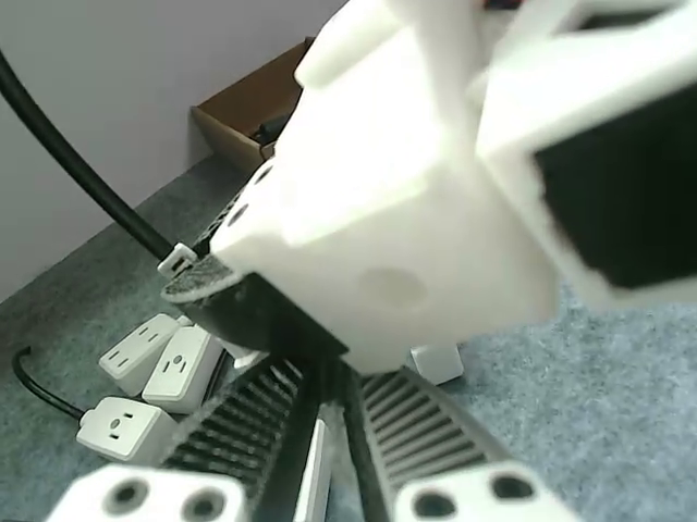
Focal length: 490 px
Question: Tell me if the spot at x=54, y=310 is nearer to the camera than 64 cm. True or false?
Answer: True

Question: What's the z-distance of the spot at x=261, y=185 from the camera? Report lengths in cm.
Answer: About 9 cm

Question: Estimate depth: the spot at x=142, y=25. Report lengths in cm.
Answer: About 43 cm

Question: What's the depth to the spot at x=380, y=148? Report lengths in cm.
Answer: About 7 cm

